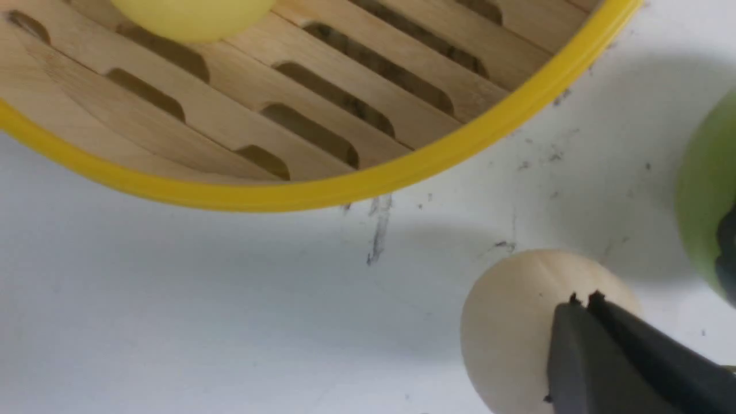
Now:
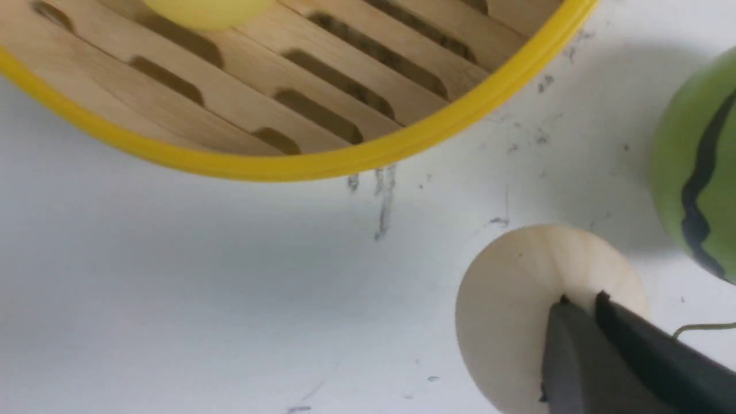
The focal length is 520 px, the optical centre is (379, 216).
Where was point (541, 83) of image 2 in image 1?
[557, 96]
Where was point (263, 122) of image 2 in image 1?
[249, 140]
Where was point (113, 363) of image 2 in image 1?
[92, 392]
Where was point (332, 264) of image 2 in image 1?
[327, 289]
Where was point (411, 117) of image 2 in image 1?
[415, 137]
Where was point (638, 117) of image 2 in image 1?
[661, 134]
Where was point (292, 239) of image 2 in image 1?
[284, 262]
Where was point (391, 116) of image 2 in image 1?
[390, 133]
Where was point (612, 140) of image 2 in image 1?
[633, 159]
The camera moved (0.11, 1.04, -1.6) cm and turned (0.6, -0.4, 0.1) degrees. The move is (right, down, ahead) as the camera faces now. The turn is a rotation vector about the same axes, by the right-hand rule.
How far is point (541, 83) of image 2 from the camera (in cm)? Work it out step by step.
In image 1: (557, 96)
Lens distortion: small
Corrected for the turn = (557, 96) rotated by (-0.6, 0.4, -0.1) degrees = (560, 101)
Parallax in x = 560 - 541 = 19 px
Pixels from centre = 560 - 379 = 181 px
Depth = (focal length × move right - pixels from centre × move ahead) / parallax = (520 × 0.11 - 181 × (-1.6)) / 19 = (57.2 - (-289.6)) / 19 = 346.8 / 19 = 18.3 cm
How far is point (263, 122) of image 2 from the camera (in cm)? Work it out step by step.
In image 1: (249, 140)
Lens distortion: small
Corrected for the turn = (249, 140) rotated by (-0.6, 0.4, -0.1) degrees = (253, 146)
Parallax in y = 146 - 122 = 24 px
Pixels from centre = 146 - 216 = -70 px
Depth = (focal length × move down - pixels from centre × move ahead) / parallax = (520 × 1.04 - (-70) × (-1.6)) / 24 = (540.8 - 112) / 24 = 428.8 / 24 = 17.9 cm
